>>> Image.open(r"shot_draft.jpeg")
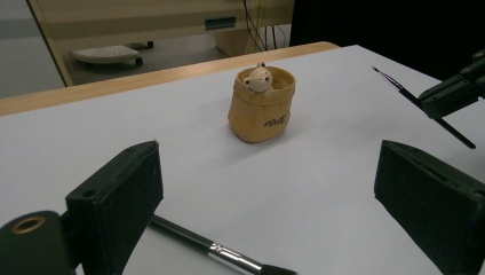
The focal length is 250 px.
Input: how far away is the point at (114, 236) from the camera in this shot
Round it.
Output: ~0.07 m
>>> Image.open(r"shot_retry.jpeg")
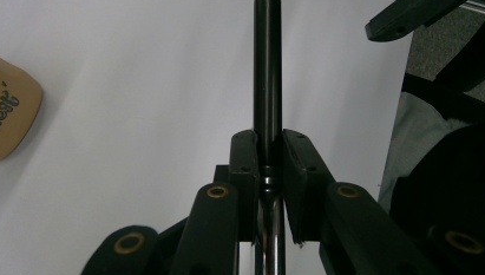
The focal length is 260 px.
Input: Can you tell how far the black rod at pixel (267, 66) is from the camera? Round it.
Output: ~0.09 m
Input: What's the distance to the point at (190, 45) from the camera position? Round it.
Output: ~0.23 m
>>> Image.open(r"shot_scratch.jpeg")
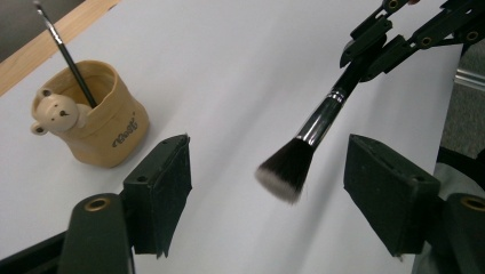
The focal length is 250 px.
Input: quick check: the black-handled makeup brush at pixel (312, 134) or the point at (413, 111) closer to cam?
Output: the black-handled makeup brush at pixel (312, 134)
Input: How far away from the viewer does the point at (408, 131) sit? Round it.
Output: ~0.27 m
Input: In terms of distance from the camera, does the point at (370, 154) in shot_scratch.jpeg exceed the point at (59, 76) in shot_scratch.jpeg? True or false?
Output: false
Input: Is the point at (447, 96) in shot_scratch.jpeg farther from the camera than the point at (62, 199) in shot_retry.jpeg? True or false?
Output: true
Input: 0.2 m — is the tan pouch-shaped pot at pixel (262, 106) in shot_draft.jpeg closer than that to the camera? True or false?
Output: false
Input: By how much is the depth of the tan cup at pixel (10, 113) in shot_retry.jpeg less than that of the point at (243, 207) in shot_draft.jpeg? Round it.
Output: 0.07 m
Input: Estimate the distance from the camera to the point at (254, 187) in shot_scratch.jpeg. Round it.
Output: ~0.25 m
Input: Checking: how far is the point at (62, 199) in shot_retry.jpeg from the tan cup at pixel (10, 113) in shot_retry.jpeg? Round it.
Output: ~0.07 m
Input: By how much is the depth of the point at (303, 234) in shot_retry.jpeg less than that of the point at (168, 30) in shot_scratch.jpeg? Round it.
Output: 0.29 m
